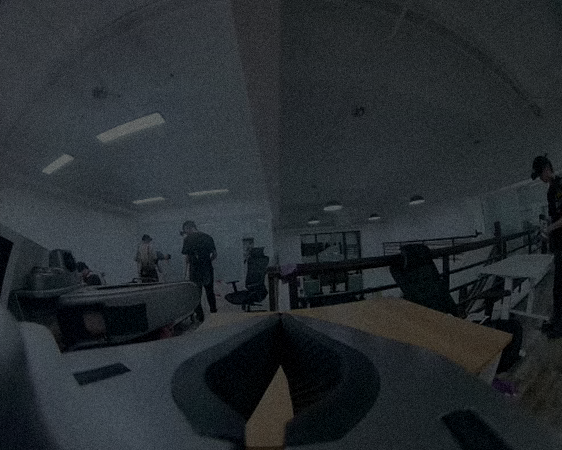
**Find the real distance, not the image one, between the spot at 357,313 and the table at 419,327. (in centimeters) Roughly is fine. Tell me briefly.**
Looks like 35 centimetres.

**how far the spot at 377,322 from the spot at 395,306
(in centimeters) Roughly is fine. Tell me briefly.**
Somewhere around 25 centimetres.

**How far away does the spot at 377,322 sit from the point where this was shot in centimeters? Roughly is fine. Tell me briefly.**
It's 67 centimetres away.

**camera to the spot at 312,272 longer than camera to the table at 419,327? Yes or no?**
Yes.

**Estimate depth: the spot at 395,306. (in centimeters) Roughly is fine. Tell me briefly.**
It's 82 centimetres away.

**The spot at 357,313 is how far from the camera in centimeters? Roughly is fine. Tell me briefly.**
Roughly 83 centimetres.

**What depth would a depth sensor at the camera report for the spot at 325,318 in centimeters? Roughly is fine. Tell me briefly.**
Somewhere near 81 centimetres.

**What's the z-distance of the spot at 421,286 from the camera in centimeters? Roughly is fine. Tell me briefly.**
It's roughly 92 centimetres from the lens.

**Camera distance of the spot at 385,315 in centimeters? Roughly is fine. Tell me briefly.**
73 centimetres, roughly.

